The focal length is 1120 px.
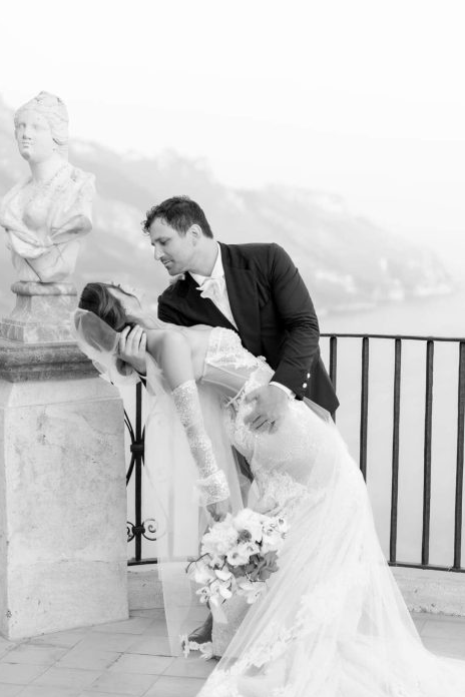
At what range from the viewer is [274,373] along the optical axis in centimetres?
351

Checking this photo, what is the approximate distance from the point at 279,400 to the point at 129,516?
3.17 metres

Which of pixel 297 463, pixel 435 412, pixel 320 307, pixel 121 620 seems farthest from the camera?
pixel 435 412

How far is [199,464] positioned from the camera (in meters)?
3.39

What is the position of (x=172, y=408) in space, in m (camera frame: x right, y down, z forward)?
(-0.19, 0.19, 3.56)

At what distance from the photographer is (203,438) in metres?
3.36

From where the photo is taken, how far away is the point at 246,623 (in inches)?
131

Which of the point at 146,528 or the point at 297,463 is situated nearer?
the point at 297,463

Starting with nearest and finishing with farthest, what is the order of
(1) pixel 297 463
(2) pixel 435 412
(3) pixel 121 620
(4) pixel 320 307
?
1. (1) pixel 297 463
2. (3) pixel 121 620
3. (4) pixel 320 307
4. (2) pixel 435 412

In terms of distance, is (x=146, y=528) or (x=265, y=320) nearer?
(x=265, y=320)

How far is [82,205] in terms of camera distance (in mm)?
3970

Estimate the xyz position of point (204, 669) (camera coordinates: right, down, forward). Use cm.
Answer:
(-9, 104, 363)

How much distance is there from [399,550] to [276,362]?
1242 centimetres

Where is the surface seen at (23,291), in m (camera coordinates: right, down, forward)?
(-0.74, -0.20, 3.97)

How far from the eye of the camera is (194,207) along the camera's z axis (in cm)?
341

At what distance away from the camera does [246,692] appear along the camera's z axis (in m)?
3.15

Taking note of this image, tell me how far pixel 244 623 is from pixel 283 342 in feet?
2.83

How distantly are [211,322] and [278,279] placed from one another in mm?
250

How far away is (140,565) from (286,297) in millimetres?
1463

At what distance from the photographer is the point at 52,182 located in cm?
396

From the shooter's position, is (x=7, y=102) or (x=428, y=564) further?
(x=7, y=102)

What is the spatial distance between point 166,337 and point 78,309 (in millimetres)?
311

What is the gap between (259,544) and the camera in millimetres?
3144
